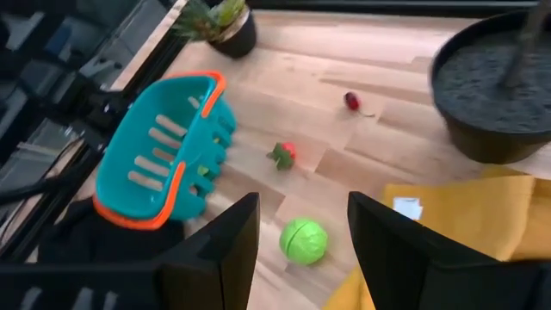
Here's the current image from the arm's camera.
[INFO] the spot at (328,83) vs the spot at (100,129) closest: The spot at (328,83).
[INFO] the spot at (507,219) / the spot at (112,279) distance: 28.4 centimetres.
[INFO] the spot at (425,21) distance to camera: 40.1 centimetres.
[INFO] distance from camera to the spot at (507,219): 22.7 centimetres.
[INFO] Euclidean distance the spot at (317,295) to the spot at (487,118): 23.6 centimetres.
